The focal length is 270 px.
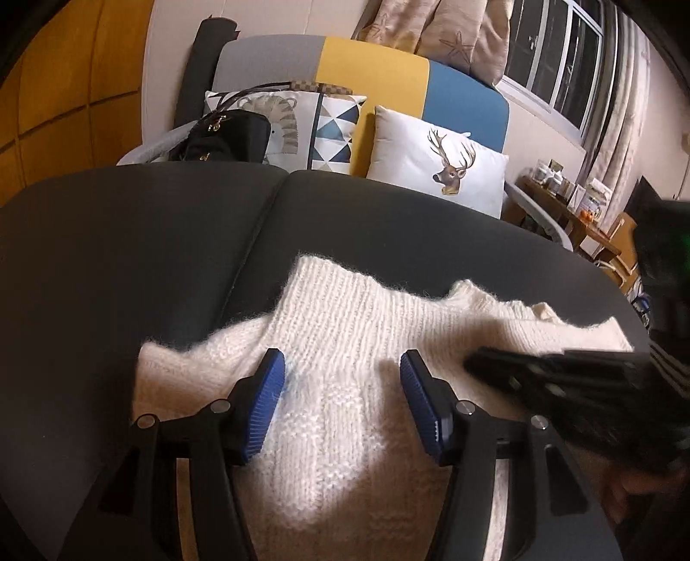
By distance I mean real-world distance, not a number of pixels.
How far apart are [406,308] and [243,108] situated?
31.33 inches

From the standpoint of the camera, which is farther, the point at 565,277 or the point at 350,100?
the point at 350,100

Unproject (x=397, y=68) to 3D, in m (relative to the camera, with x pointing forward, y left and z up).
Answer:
(0.668, -0.198, 0.759)

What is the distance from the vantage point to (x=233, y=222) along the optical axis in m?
0.24

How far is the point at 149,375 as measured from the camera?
0.313ft

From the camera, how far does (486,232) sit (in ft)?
1.16

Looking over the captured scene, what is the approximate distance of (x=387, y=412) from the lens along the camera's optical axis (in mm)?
111

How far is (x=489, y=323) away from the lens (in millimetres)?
170

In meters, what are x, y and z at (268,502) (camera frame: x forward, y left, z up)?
(0.074, 0.027, -0.082)

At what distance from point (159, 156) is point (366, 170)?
2.128 ft

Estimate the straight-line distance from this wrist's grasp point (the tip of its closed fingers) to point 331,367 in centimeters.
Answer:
0.8

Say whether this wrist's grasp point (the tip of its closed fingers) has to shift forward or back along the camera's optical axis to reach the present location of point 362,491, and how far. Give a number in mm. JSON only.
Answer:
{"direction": "back", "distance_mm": 44}

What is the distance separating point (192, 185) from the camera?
0.965 ft

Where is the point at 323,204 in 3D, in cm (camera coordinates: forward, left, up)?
(30.3, 1.9, 10.0)

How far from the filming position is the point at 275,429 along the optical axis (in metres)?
0.10

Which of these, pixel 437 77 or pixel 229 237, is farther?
pixel 437 77

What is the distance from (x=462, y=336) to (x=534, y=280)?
0.735 feet

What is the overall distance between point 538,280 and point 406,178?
559 mm

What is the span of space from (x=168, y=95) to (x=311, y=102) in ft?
2.79

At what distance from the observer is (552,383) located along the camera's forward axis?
0.09 meters

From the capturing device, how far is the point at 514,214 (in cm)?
123.2

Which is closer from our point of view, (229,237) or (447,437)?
(447,437)

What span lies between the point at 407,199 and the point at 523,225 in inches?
50.23

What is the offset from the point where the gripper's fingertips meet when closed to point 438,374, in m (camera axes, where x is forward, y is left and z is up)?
(0.007, -0.056, -0.014)

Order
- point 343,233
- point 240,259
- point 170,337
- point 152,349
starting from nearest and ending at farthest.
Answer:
point 152,349, point 170,337, point 240,259, point 343,233

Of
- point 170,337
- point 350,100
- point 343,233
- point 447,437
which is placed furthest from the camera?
point 350,100

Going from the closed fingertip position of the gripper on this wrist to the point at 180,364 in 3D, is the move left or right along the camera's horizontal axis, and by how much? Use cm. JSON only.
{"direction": "left", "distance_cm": 7.5}
